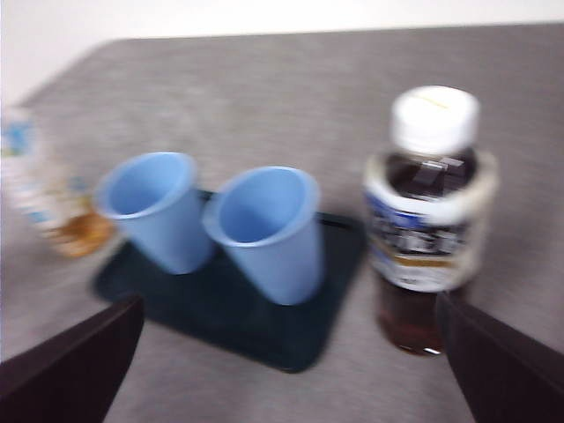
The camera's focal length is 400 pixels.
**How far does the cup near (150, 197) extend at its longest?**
It comes to about 0.116 m.

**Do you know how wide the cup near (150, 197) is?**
The cup near (150, 197): about 0.076 m.

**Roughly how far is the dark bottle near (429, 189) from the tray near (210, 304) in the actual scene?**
I'd say 0.256 m.

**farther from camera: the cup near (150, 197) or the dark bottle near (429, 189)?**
It's the cup.

